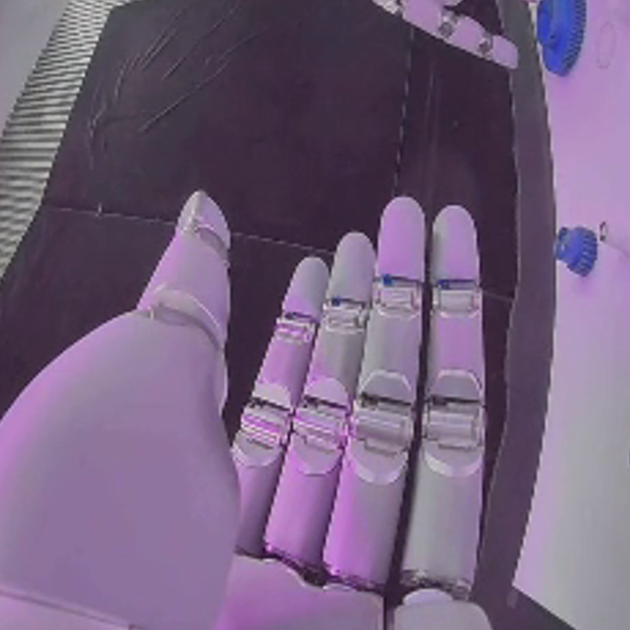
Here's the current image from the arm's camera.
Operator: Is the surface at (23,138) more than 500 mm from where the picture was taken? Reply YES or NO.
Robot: YES.
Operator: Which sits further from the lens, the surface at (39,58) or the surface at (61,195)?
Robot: The surface at (39,58).
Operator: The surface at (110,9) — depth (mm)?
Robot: 1129 mm.
